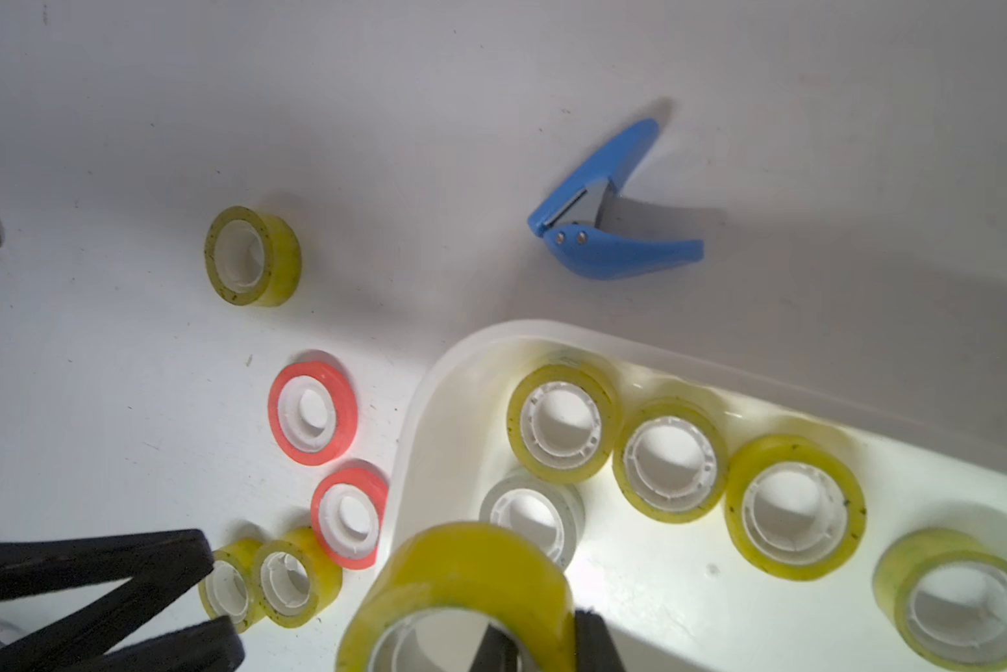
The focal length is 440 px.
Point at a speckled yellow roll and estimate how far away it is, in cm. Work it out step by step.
Pixel: (251, 242)
Edge pixels: (205, 256), (300, 256)
Span in the image = 300 - 205 = 95 px
Real span: about 5.2 cm
Distance = focal length * real span / span in the image = 440 * 5.2 / 95 = 24.1 cm
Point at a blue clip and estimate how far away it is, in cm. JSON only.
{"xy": [602, 255], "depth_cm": 17.2}
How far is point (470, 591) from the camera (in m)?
0.08
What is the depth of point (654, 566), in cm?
20.0
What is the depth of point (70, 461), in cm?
31.4
